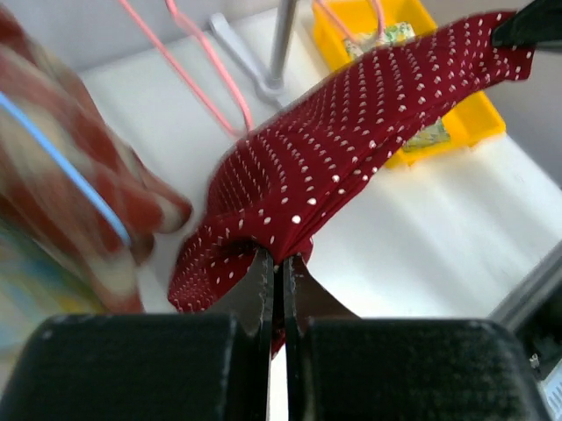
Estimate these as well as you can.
Work out how far the point at (25, 15) is from the camera's viewpoint. No need to be exact.
Answer: 45 centimeters
What's the distance to the point at (267, 243) from the camera position? No need to be exact.
Answer: 14 centimeters
How far does the point at (297, 209) lie from the point of view of this shot? No need to be exact.
Answer: 14 centimeters
Tell me how far into the scene the point at (44, 156) sits, measured from the camera. No need to be exact.
Answer: 17 centimeters
please estimate depth for the point at (489, 358)
No need to be exact.
Answer: 3 centimeters
So which is further, the point at (321, 103) or the point at (184, 175)?
Answer: the point at (184, 175)
I need the actual distance from the point at (184, 175) to the point at (44, 156), not the on-screen one. No need to be exact.
Answer: 37 centimeters
